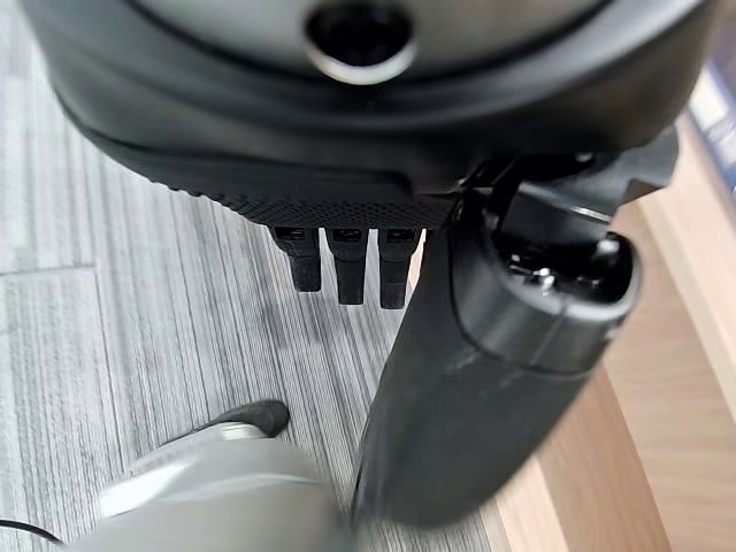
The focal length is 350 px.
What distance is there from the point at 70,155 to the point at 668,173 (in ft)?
2.53

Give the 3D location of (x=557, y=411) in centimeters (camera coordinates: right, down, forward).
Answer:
(3.1, 2.2, 6.3)

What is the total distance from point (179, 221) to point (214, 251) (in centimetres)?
7.4

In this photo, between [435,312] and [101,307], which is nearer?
[435,312]

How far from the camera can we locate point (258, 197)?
6.7 cm

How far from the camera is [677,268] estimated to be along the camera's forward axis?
0.28 meters

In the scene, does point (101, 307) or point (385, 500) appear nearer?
point (385, 500)

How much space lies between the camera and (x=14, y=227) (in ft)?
1.69

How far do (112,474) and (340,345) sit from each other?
360 mm

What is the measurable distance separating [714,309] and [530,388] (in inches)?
11.88

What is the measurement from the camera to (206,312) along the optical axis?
0.55 m

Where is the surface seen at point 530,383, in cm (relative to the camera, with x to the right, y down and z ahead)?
(2.5, 1.6, 6.1)

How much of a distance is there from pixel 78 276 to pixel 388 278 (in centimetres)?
58.8

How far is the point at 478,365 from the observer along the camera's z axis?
0.202 ft

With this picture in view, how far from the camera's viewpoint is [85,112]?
0.05 meters

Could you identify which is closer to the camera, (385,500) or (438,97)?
(438,97)

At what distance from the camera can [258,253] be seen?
59.4cm

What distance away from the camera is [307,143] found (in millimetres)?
51

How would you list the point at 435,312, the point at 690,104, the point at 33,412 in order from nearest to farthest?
1. the point at 435,312
2. the point at 690,104
3. the point at 33,412

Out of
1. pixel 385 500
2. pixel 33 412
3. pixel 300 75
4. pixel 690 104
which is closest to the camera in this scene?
pixel 300 75

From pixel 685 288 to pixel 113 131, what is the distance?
356mm

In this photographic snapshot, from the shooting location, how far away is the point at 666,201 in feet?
0.90

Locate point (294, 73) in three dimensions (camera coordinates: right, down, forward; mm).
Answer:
(-11, -27, 44)
